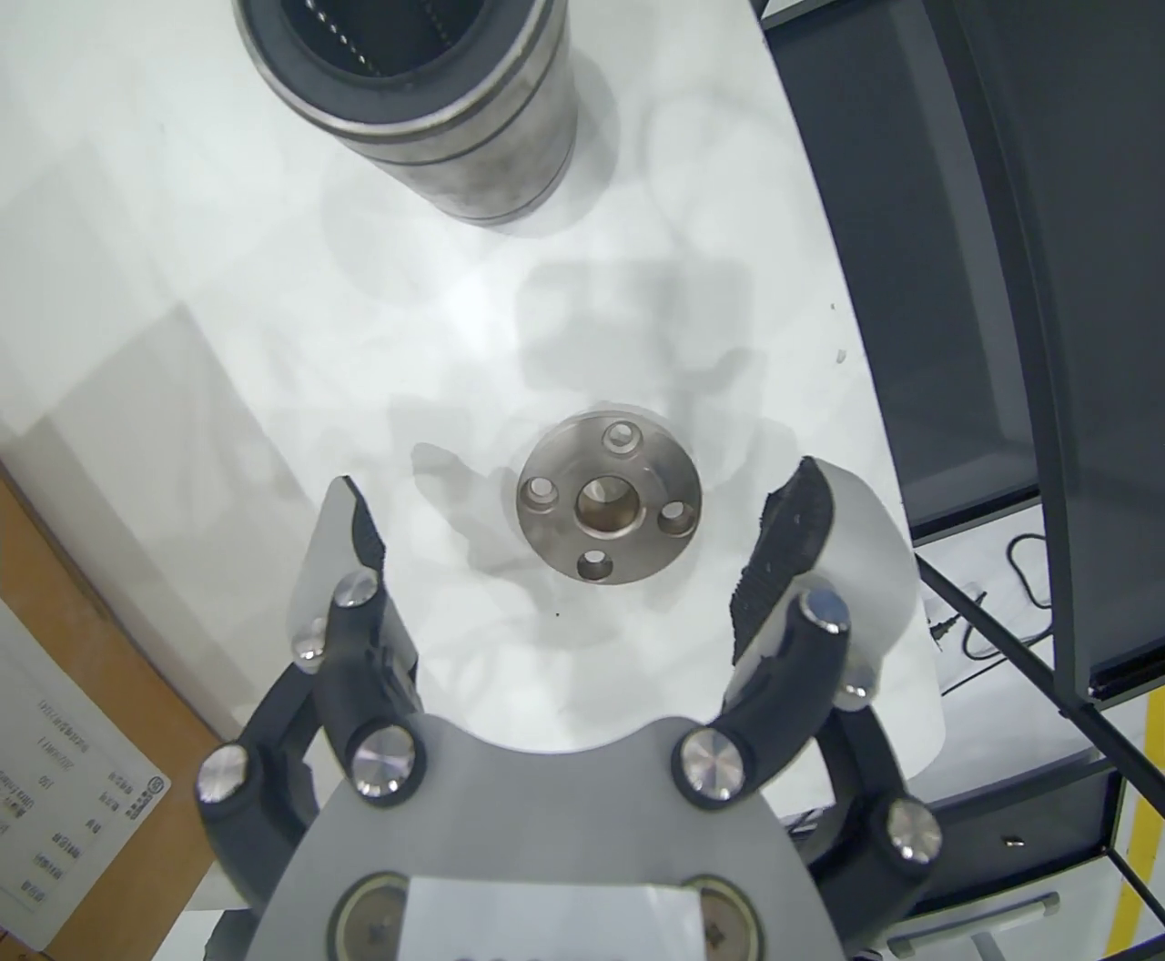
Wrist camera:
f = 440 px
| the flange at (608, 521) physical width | 0.057 m. |
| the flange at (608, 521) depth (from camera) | 0.138 m. |
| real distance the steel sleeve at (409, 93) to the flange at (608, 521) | 0.112 m. |
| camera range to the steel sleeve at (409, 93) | 0.059 m. |
